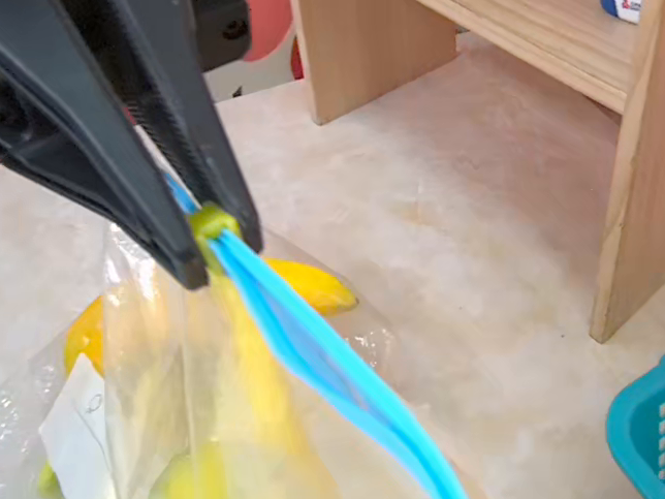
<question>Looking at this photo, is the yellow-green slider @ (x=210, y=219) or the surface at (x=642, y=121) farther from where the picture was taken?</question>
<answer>Of the two, the yellow-green slider @ (x=210, y=219) and the surface at (x=642, y=121), the farther is the surface at (x=642, y=121).</answer>
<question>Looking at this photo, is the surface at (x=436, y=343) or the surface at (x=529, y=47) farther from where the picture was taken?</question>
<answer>Of the two, the surface at (x=436, y=343) and the surface at (x=529, y=47), the farther is the surface at (x=436, y=343).</answer>
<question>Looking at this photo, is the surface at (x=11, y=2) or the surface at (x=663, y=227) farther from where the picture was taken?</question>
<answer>Of the two, the surface at (x=11, y=2) and the surface at (x=663, y=227), the farther is the surface at (x=663, y=227).</answer>
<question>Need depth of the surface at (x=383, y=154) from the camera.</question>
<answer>The surface at (x=383, y=154) lies at roughly 72.9 cm from the camera.</answer>
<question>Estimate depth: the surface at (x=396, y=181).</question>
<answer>The range from the camera to the surface at (x=396, y=181) is 69.9 cm.</answer>
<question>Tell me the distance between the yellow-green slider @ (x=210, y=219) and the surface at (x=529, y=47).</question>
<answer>As the crow flies, the yellow-green slider @ (x=210, y=219) to the surface at (x=529, y=47) is 36.0 cm.</answer>
